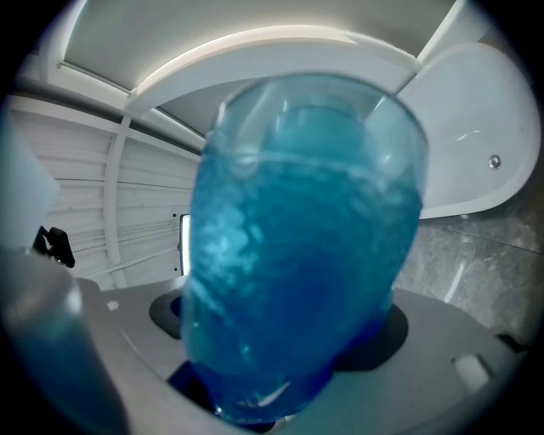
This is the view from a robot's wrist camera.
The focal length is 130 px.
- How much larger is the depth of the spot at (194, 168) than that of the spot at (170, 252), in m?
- The spot at (194, 168) is farther by 0.34 m.
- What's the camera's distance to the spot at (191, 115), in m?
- Roughly 1.14 m.
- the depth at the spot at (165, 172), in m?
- It's 1.67 m away.
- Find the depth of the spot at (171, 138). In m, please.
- Depth: 1.47 m.
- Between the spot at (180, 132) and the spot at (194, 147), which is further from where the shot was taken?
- The spot at (194, 147) is deeper.
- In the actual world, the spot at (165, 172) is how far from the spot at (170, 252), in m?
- They're about 1.37 m apart.
